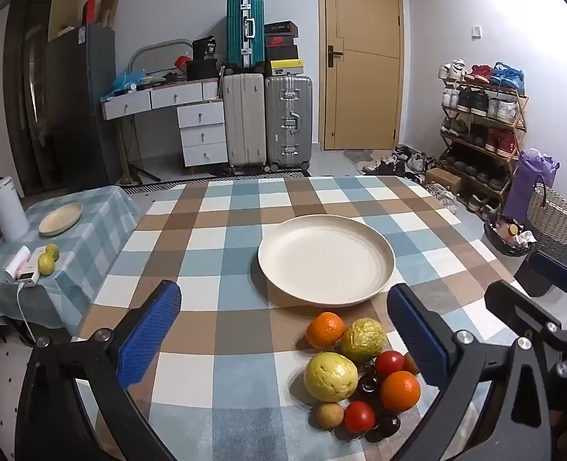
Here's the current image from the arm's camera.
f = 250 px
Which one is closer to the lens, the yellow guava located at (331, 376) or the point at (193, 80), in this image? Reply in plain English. The yellow guava located at (331, 376), it seems.
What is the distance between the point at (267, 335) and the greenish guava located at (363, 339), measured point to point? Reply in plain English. Straight line: 115 mm.
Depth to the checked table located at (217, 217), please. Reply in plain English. About 509 mm from the camera.
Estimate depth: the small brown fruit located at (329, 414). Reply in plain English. 177 mm from the camera.
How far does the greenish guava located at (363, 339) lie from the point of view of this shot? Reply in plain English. The camera is 223 mm from the greenish guava located at (363, 339).
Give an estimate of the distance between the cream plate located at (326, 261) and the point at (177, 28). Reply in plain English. Roughly 2525 mm.
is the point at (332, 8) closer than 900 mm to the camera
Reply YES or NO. NO
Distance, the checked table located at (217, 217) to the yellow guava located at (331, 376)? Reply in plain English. About 399 mm apart.
